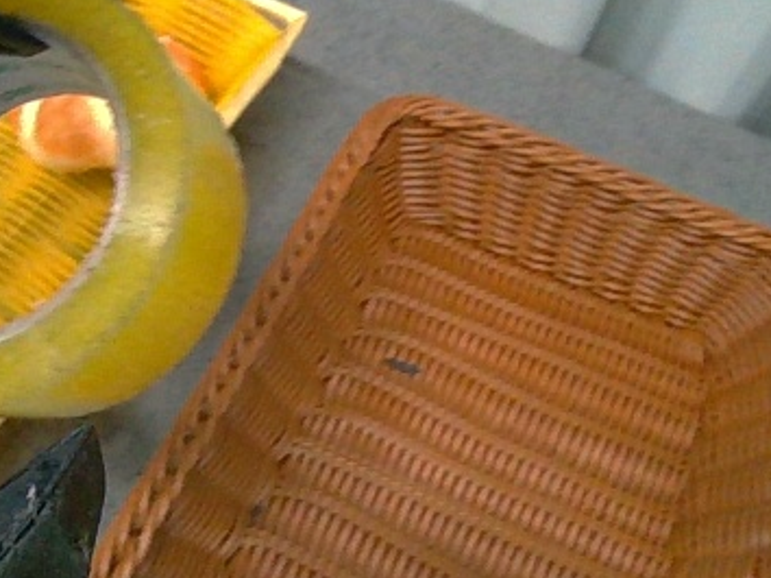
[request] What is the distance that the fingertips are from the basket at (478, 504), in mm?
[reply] Roughly 287 mm.
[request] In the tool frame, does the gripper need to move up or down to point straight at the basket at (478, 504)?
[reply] Down.
